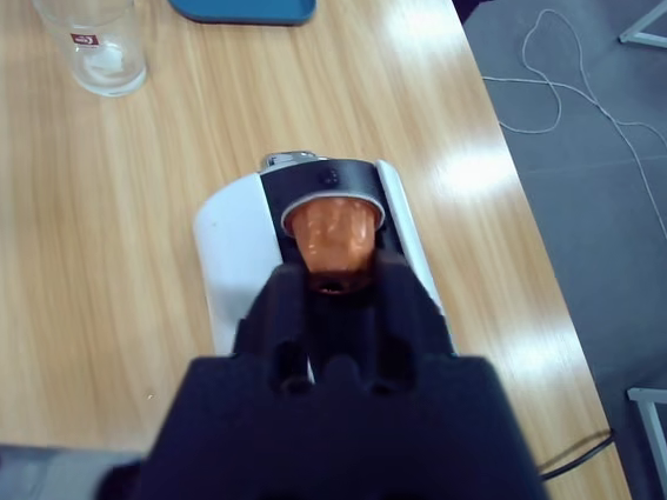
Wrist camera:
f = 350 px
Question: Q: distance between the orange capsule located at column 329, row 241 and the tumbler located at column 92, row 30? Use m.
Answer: 0.293 m

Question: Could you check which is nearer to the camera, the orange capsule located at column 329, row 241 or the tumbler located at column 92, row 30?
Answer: the orange capsule

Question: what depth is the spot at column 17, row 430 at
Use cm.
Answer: 24.8 cm

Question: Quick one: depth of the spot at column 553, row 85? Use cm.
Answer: 176.0 cm

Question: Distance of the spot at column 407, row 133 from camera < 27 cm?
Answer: no

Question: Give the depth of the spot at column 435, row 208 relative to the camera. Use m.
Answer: 0.418 m

